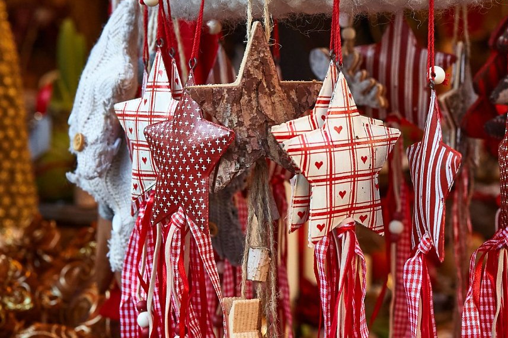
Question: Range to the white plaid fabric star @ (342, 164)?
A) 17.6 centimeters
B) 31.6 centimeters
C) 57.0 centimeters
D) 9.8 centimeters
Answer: C

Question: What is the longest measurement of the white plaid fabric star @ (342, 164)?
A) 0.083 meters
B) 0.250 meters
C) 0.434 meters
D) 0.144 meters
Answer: A

